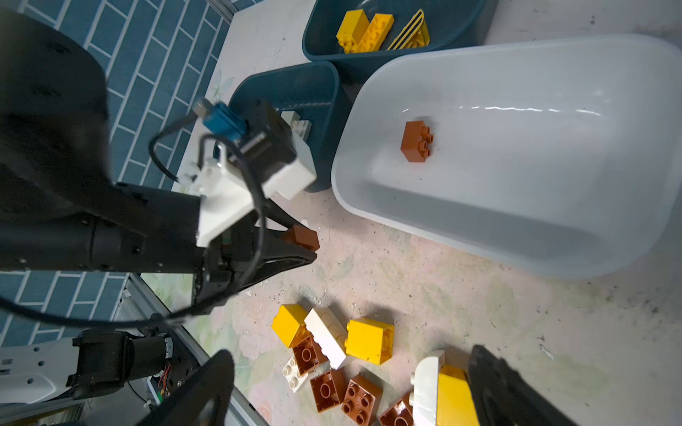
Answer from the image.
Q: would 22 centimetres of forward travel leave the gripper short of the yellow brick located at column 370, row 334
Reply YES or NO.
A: NO
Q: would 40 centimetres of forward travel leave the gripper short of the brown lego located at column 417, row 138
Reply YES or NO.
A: NO
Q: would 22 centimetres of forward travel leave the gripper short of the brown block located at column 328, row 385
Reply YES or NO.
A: NO
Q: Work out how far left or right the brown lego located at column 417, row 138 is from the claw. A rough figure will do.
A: right: 3 inches
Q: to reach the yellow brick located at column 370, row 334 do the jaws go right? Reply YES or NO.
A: YES
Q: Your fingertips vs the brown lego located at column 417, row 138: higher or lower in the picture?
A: lower
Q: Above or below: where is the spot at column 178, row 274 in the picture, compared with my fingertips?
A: above
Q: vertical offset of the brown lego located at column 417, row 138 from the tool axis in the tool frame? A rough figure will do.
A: up: 2 inches
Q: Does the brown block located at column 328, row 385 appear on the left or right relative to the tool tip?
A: left
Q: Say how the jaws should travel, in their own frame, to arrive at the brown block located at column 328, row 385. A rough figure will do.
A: left: 1 inch / down: 7 inches / forward: 4 inches
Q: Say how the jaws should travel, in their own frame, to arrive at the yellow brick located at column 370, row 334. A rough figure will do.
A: right: 1 inch / down: 4 inches / forward: 4 inches
